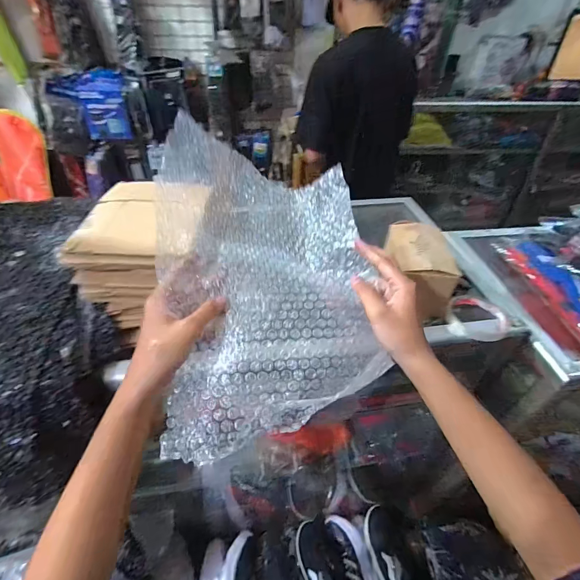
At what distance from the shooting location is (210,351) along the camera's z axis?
34.3 cm

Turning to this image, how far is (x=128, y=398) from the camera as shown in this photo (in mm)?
303

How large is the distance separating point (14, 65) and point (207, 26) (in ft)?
2.929

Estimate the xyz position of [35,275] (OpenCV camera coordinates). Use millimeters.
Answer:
(-363, -21, 486)

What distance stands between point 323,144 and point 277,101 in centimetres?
78.6

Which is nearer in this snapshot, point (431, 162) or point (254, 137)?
point (254, 137)

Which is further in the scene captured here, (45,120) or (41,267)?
(45,120)

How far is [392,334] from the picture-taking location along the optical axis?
1.136 feet

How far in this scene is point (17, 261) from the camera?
19.87 inches

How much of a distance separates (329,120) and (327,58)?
0.172m

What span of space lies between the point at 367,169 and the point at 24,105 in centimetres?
165.7

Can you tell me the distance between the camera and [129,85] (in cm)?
152.9

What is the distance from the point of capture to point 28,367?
1.276 feet

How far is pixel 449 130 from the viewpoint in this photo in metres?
1.991

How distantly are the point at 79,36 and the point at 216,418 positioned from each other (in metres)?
1.954

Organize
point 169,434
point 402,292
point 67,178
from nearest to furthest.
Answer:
point 169,434, point 402,292, point 67,178

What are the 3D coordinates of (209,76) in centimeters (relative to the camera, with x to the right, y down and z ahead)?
(-38.9, -103.4, 165.2)

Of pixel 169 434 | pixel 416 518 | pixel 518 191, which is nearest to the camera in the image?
pixel 169 434

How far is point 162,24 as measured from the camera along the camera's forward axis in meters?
1.573

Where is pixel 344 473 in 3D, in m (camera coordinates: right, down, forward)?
(0.165, 0.554, 1.031)

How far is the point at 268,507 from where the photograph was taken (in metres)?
1.049

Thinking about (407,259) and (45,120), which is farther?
(45,120)

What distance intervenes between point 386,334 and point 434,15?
2103 mm
